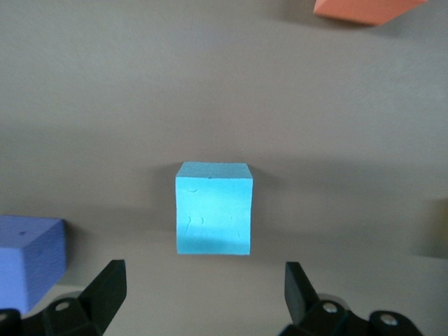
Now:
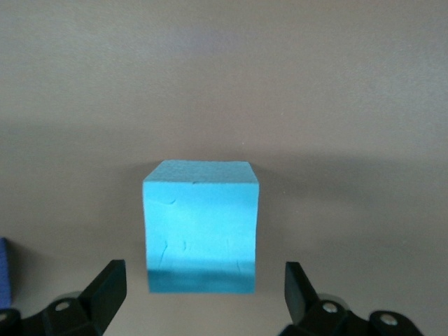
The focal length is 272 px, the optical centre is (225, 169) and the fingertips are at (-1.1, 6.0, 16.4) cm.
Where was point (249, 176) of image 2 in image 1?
[246, 174]
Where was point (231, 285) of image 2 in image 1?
[233, 248]
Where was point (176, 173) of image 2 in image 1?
[196, 171]
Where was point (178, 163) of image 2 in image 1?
[195, 164]
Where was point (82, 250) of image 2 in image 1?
[121, 228]
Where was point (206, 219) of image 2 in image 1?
[217, 203]
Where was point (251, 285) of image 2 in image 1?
[247, 248]
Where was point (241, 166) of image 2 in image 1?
[241, 166]
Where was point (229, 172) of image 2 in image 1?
[232, 171]
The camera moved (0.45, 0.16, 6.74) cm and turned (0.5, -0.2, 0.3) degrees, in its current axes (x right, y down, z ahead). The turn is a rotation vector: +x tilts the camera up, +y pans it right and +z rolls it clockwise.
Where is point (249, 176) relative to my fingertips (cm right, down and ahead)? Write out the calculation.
Match in image 1: (246, 174)
Lens distortion: small
Without the rotation = (246, 174) rotated by (-0.5, 0.2, -0.3) degrees = (247, 176)
Shift in x = 247 − 249 = -2 px, too small to triangulate
Depth by eye ≈ 14.9 cm
Right of the camera = (x − centre x) × depth / focal length = (249 − 225) × 14.9 / 272 = 1.3 cm
Down from the camera = (y − centre y) × depth / focal length = (176 − 169) × 14.9 / 272 = 0.4 cm
From the fingertips = (right, down, depth) − fingertips = (1.3, 0.4, 14.9) − (-1.1, 6.0, 16.4) = (2.4, -5.6, -1.5) cm
Between the fingers? no
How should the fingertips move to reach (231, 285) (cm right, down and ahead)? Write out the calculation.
Match in image 1: (233, 248)
Lens distortion: small
Without the rotation = (233, 248) rotated by (-0.5, 0.2, -0.3) degrees = (234, 251)
Shift in y = 251 − 285 = -34 px
Pixels from centre = 251 − 169 = 82 px
Depth = (focal length × move down − pixels from centre × move ahead) / shift = (272 × 0.16 − 82 × 6.74) / (-34) = (43.52 − 552.68) / (-34) = -509.16 / (-34) = 15.0 cm
Right of the camera = (x − centre x) × depth / focal length = (231 − 225) × 15.0 / 272 = 0.3 cm
Down from the camera = (y − centre y) × depth / focal length = (285 − 169) × 15.0 / 272 = 6.4 cm
From the fingertips = (right, down, depth) − fingertips = (0.3, 6.4, 15.0) − (-1.1, 6.0, 16.4) = (1.4, 0.4, -1.4) cm
Between the fingers? yes
